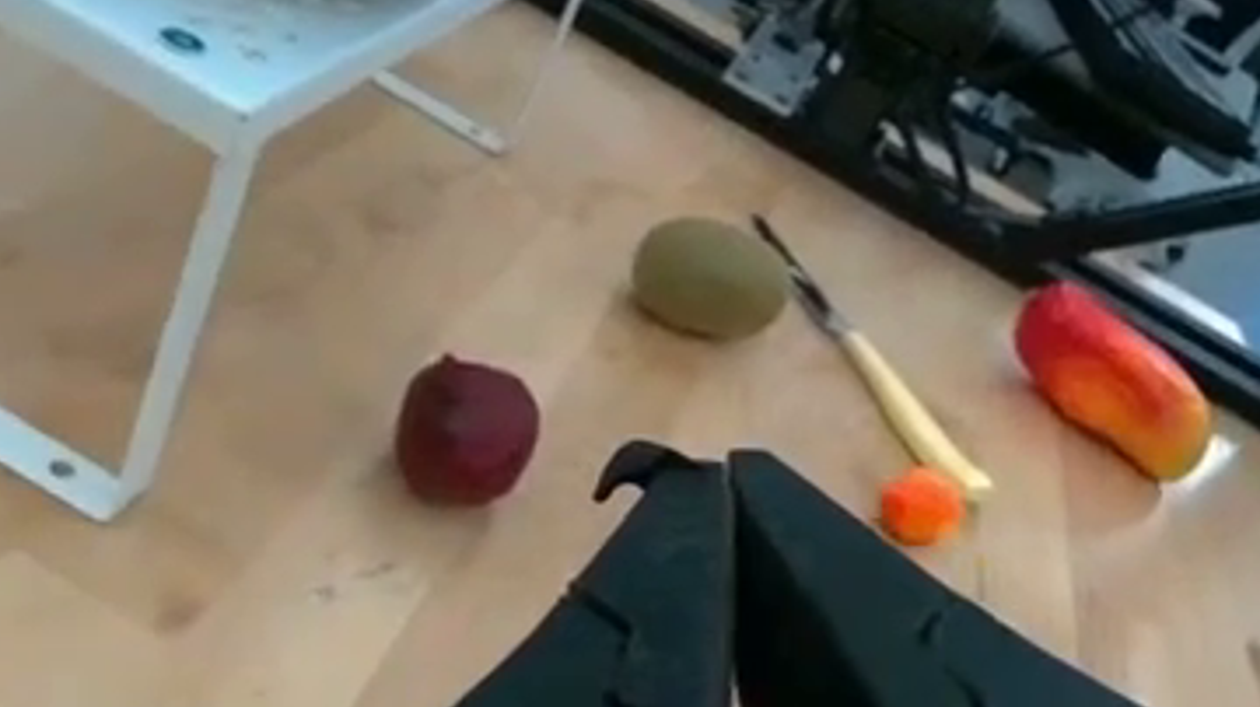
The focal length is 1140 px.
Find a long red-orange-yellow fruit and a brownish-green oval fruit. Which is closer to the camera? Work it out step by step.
Long red-orange-yellow fruit: pixel (1111, 379), depth: about 59.4 cm
Brownish-green oval fruit: pixel (708, 267), depth: about 49.9 cm
Depths: 49.9 < 59.4
Answer: brownish-green oval fruit
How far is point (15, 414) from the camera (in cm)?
31.9
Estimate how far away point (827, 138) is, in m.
0.74
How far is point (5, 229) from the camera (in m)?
0.38
